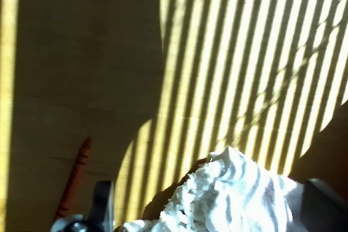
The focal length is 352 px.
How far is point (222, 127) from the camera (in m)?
0.332
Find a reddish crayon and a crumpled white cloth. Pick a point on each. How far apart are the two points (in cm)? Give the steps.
Reddish crayon: at (73, 179), depth ≈ 31.5 cm
Crumpled white cloth: at (237, 209), depth ≈ 30.0 cm
Gap across the image ≈ 14.5 cm
Depth gap = 31.5 − 30.0 = 1.5 cm
Distance = √(gap across the image² + depth gap²) = √(14.5² + 1.5²) = 14.6 cm
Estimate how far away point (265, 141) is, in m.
0.341
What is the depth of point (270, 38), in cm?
32.1
